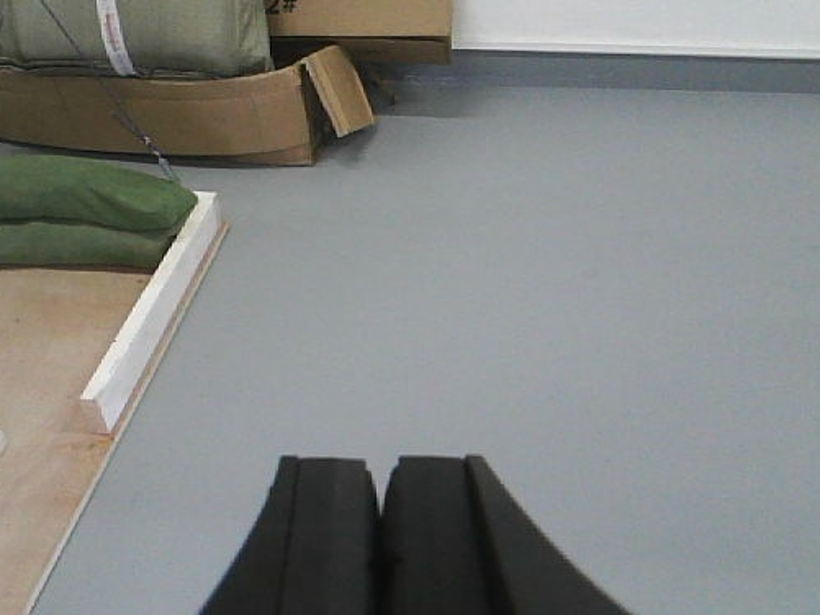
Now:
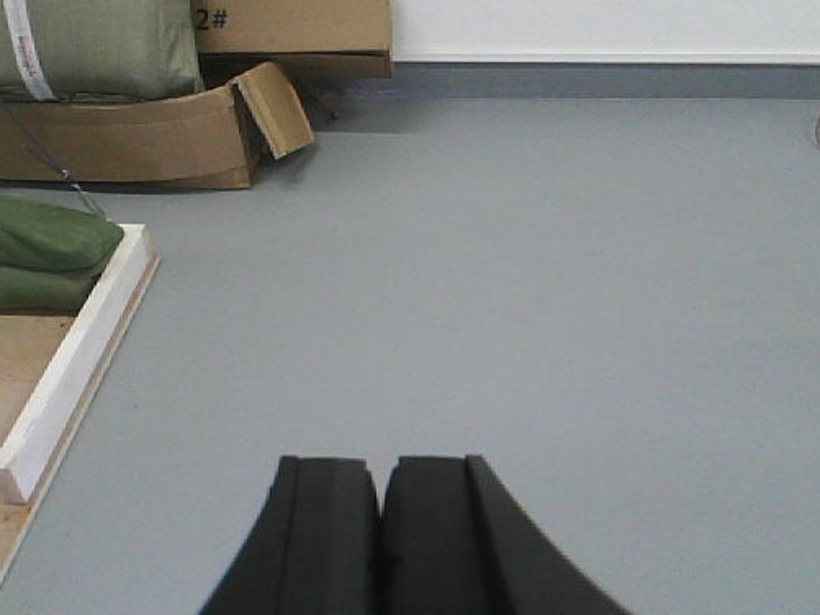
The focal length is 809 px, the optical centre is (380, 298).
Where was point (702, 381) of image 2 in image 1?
[746, 354]
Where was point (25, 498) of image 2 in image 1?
[108, 428]
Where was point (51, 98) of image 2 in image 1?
[133, 74]
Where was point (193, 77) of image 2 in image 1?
[264, 57]
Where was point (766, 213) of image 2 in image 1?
[816, 201]
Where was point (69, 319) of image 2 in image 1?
[146, 276]
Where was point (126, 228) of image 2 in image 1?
[200, 195]
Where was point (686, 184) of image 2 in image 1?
[737, 171]
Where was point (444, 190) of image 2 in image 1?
[498, 171]
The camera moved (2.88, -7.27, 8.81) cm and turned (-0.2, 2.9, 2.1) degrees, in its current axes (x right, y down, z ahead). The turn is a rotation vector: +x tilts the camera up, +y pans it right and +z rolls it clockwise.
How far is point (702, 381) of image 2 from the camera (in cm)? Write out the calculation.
In image 1: (746, 354)
Lens distortion: small
Without the rotation = (746, 354) rotated by (0.2, -2.9, -2.1) degrees = (699, 338)
Parallax in y = 338 - 381 = -43 px
Pixels from centre = 338 - 298 = 40 px
Depth = (focal length * move down - pixels from centre * move ahead) / parallax = (809 * (-7.27) - 40 * 8.81) / (-43) = (-5881.43 - 352.4) / (-43) = -6233.83 / (-43) = 145.0 cm
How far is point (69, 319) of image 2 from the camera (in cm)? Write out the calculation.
In image 1: (146, 276)
Lens distortion: small
Without the rotation = (146, 276) rotated by (0.2, -2.9, -2.1) degrees = (100, 282)
Parallax in y = 282 - 319 = -37 px
Pixels from centre = 282 - 298 = -16 px
Depth = (focal length * move down - pixels from centre * move ahead) / parallax = (809 * (-7.27) - (-16) * 8.81) / (-37) = (-5881.43 - (-140.96)) / (-37) = -5740.47 / (-37) = 155.1 cm
